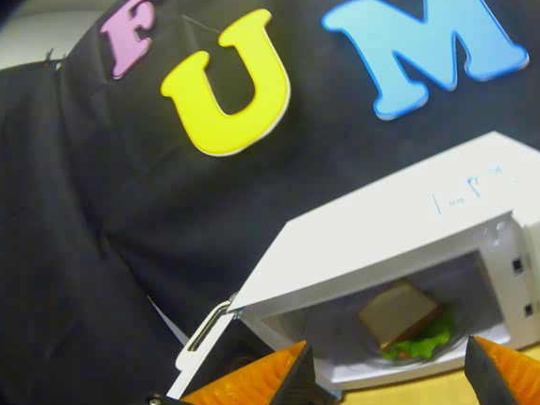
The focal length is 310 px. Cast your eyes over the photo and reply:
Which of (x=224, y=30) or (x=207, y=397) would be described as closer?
(x=207, y=397)

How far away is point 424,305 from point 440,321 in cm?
3.6

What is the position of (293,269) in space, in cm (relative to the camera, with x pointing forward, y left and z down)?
(34.1, -2.4, 8.7)

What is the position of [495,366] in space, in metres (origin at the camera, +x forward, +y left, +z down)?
(0.079, -0.084, 0.078)

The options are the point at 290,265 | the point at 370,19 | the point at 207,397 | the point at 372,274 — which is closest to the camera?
the point at 207,397

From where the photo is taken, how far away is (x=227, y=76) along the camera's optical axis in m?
0.596

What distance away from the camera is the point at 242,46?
561 millimetres

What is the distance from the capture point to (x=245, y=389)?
0.102 meters

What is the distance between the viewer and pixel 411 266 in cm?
23.2

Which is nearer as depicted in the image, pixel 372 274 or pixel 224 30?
pixel 372 274

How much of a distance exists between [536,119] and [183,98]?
75.2cm

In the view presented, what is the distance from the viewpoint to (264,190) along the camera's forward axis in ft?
2.118

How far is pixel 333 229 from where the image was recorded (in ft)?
1.272

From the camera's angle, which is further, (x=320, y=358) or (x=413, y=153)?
(x=413, y=153)

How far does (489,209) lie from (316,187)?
41.0 cm

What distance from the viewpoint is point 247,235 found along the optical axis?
27.27 inches

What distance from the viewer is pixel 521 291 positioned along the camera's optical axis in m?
0.204

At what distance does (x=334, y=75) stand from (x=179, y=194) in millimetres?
462

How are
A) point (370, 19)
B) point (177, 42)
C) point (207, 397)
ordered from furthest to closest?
point (177, 42), point (370, 19), point (207, 397)

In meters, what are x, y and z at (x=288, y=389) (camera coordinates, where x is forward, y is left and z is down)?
(0.101, 0.000, 0.084)

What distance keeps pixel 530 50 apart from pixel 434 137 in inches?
11.98

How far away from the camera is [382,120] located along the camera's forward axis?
0.529 meters

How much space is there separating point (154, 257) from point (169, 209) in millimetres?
164
